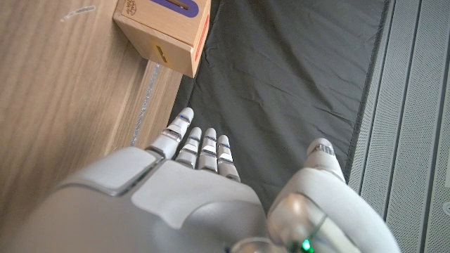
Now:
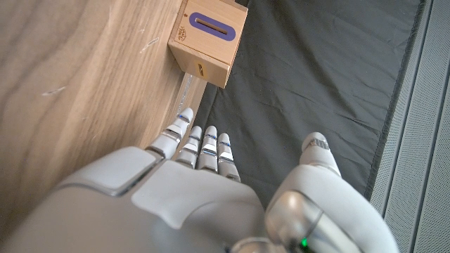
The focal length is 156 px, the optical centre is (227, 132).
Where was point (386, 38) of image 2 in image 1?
[357, 33]
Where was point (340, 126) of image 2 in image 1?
[318, 118]
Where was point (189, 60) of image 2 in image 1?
[145, 41]
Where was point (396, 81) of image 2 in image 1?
[366, 74]
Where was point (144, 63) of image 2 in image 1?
[72, 37]
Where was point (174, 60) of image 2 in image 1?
[127, 42]
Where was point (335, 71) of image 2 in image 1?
[311, 64]
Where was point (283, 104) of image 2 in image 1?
[263, 98]
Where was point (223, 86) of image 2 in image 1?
[192, 75]
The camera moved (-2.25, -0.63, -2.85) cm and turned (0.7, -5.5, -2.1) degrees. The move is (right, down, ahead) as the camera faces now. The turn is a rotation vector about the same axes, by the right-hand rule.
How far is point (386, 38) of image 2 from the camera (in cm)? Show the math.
In image 1: (357, 33)
Lens distortion: small, but non-square pixels can throw off triangulation
Depth by eye: about 72.3 cm
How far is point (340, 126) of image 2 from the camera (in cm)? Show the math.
In image 1: (318, 118)
Lens distortion: small
Corrected for the turn = (318, 118) rotated by (-0.7, 5.5, 2.1) degrees = (340, 123)
Disparity in y = 123 - 126 = -3 px, too small to triangulate
Depth by eye: about 69.1 cm
